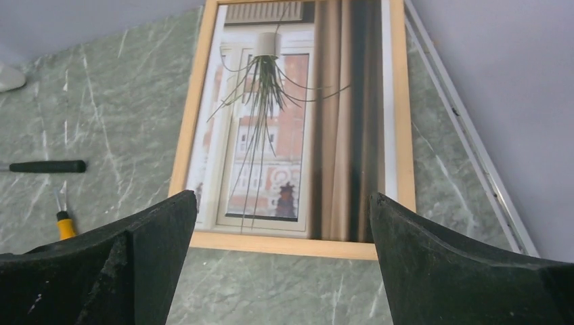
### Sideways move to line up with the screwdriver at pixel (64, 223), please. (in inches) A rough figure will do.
From here, 13 inches left.

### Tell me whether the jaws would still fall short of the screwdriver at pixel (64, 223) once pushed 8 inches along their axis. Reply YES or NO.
NO

